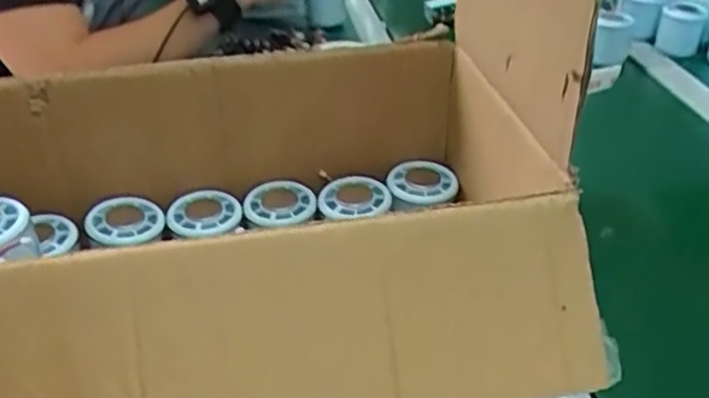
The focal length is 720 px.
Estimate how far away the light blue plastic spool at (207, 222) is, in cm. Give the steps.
Endpoints: (166, 217), (242, 209)
Actual size ≈ 5.9 cm
Apparent size = √((242 - 166)² + (217 - 209)²) = 76 px
Depth = focal length · actual size / apparent size = 720 · 5.9 / 76 = 55.9 cm
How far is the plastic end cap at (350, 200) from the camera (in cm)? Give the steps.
Endpoints: (317, 200), (392, 196)
Actual size ≈ 5.8 cm
Apparent size = √((392 - 317)² + (200 - 196)²) = 75 px
Depth = focal length · actual size / apparent size = 720 · 5.8 / 75 = 55.7 cm
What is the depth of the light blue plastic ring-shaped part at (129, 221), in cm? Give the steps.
Endpoints: (83, 223), (165, 219)
Actual size ≈ 6.1 cm
Apparent size = √((165 - 83)² + (223 - 219)²) = 82 px
Depth = focal length · actual size / apparent size = 720 · 6.1 / 82 = 53.6 cm
